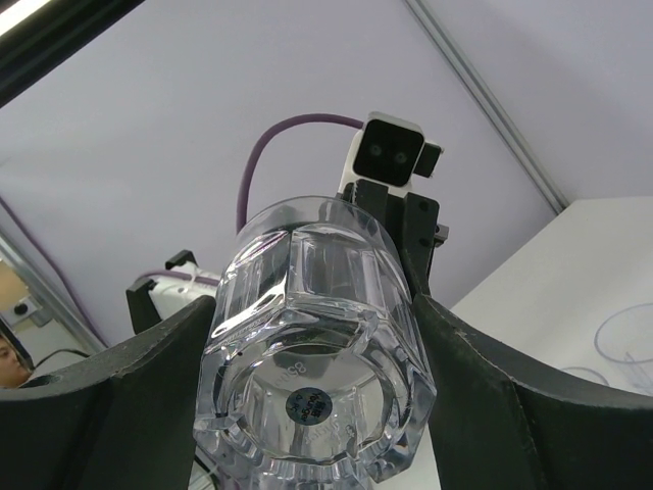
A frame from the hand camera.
depth of the spot at pixel (371, 305)
Measure in millimetres. 108
Is it the spot at pixel (470, 102) or the spot at pixel (517, 65) that's closer to the camera? spot at pixel (517, 65)
the depth at the spot at pixel (129, 219)? Measure in millimetres. 844
